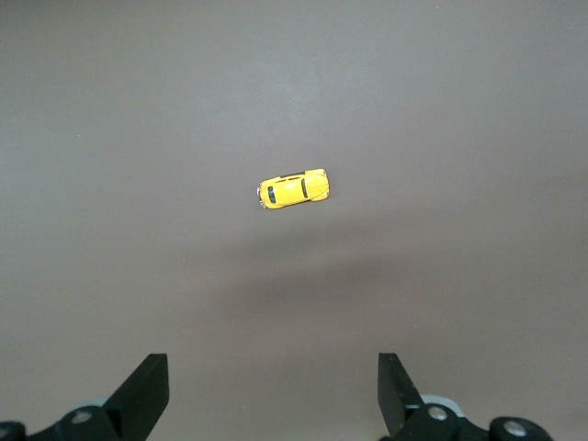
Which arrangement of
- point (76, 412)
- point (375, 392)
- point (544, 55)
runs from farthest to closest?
1. point (375, 392)
2. point (544, 55)
3. point (76, 412)

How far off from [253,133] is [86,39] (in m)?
0.28

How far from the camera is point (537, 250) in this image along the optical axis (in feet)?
1.87

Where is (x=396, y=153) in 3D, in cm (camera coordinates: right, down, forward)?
(15.3, -10.8, 54.5)

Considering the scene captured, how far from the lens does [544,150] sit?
0.54 metres

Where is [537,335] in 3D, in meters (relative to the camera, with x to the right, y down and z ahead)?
(0.409, 0.189, 0.599)

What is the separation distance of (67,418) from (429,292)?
565 millimetres

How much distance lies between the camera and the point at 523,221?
56.1 centimetres

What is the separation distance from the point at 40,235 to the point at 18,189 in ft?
0.26

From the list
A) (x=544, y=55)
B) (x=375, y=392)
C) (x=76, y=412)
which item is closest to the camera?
(x=76, y=412)

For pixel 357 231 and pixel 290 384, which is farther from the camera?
pixel 290 384

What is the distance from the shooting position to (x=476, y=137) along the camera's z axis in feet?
1.76

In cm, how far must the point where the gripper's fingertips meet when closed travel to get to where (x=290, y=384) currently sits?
51.2

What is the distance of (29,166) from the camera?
0.56m

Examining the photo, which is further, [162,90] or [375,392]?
[375,392]

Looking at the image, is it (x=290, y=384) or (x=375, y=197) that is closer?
(x=375, y=197)

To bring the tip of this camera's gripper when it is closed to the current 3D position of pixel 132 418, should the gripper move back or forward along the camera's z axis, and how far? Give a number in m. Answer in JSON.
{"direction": "back", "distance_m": 0.045}

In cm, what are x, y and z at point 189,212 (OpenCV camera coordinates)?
(-17.2, -1.9, 57.0)

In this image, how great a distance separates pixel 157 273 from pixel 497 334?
1.911 ft

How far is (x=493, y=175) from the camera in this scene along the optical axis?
1.799ft

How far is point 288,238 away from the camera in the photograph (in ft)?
1.89

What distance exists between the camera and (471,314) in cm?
59.4

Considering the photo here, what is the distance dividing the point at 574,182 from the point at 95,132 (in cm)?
74.8

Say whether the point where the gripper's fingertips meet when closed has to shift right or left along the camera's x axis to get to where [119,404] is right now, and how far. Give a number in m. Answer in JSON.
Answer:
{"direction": "left", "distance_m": 0.047}

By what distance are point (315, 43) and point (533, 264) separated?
0.49m

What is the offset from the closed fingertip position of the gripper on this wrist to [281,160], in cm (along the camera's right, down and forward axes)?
(-1.3, -16.1, 38.7)

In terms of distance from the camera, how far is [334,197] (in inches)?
22.10
